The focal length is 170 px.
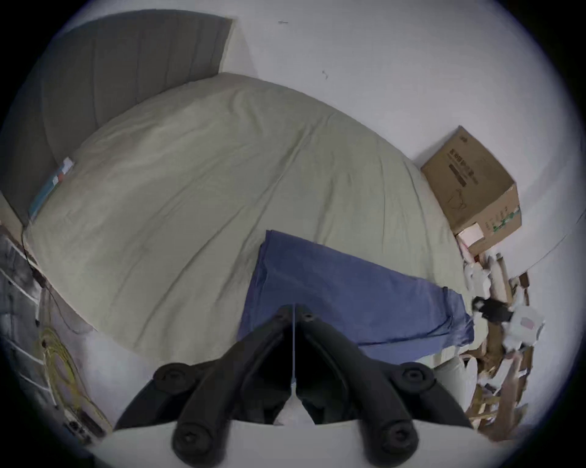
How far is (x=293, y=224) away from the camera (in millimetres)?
262

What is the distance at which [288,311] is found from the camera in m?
0.096

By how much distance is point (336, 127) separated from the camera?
0.592 m

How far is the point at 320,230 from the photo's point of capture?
0.910ft

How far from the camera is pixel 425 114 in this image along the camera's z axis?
69.9 cm

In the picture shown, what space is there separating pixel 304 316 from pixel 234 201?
0.202m

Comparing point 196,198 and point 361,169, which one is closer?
point 196,198

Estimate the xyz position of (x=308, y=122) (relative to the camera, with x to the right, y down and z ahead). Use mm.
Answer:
(50, -380, 509)

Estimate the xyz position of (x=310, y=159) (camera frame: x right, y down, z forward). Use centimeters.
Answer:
(4.0, -17.4, 37.7)

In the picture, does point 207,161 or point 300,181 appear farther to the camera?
point 300,181

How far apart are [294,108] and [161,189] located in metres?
0.578

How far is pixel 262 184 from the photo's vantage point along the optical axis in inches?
10.98

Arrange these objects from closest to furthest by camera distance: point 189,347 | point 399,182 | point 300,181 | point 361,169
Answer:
point 189,347 → point 300,181 → point 361,169 → point 399,182

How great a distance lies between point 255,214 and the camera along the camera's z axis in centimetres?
24.4

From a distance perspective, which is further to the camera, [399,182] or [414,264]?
[399,182]

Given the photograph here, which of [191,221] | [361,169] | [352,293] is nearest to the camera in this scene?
[191,221]

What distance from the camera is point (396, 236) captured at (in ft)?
1.202

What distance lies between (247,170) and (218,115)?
0.234 metres

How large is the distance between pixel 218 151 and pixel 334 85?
88.5 cm

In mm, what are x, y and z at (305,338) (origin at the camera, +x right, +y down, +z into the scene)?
(6, 51, 76)

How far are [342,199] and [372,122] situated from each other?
894 millimetres

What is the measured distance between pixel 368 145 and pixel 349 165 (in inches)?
12.39

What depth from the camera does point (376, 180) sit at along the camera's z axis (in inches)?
18.68
